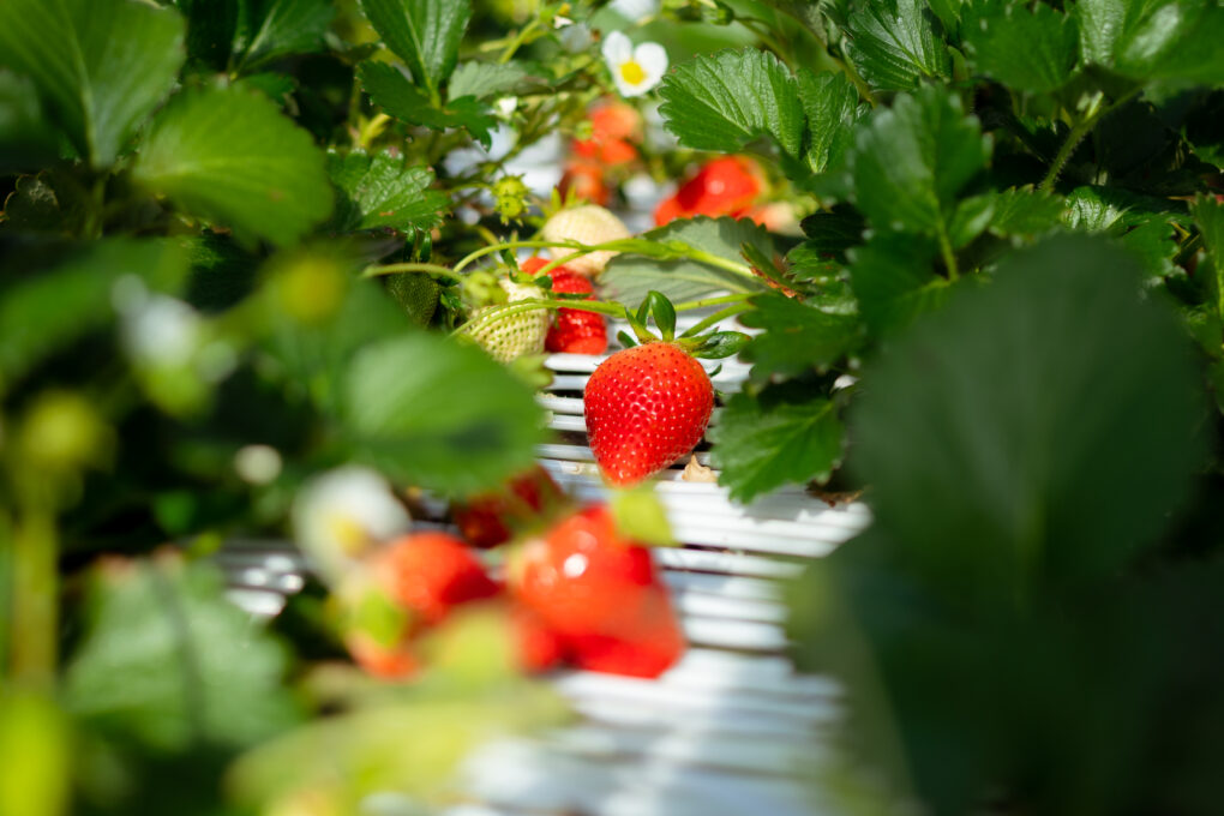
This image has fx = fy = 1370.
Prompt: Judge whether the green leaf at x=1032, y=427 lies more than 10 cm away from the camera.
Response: yes

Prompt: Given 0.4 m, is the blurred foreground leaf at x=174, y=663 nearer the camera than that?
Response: yes

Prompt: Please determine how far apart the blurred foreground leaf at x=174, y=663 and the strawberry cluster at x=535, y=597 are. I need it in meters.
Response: 0.070 m

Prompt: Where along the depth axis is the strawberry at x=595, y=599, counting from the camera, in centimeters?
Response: 27.3 cm

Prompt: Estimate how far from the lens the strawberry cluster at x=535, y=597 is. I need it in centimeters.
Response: 27.5 cm

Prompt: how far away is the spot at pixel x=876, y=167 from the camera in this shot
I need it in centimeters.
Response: 31.9 cm

